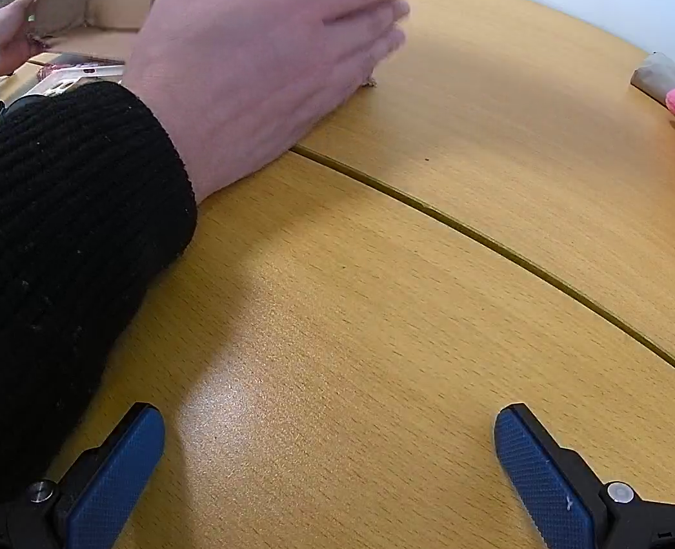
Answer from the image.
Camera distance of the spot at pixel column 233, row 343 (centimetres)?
13.0 centimetres.

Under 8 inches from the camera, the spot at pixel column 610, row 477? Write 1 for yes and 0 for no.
1

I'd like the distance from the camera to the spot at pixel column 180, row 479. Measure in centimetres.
10.2 centimetres.

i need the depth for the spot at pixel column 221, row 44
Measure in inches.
5.0 inches.

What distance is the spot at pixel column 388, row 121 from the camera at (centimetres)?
21.1 centimetres.

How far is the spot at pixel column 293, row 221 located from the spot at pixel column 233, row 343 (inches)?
2.3 inches.

